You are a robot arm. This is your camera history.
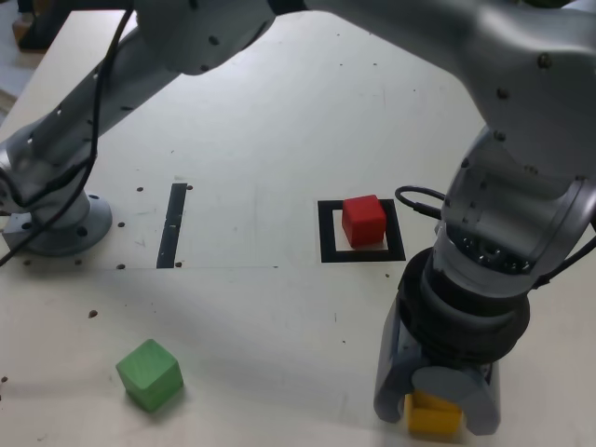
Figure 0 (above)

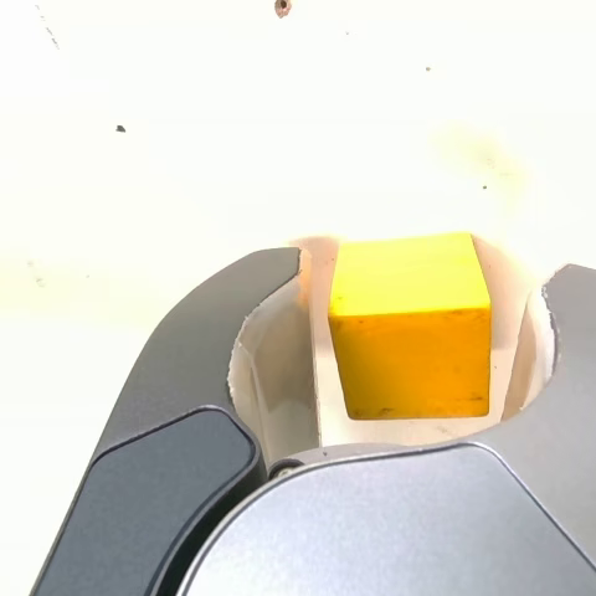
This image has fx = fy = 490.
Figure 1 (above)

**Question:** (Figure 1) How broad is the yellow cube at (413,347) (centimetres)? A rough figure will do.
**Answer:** Approx. 4 cm.

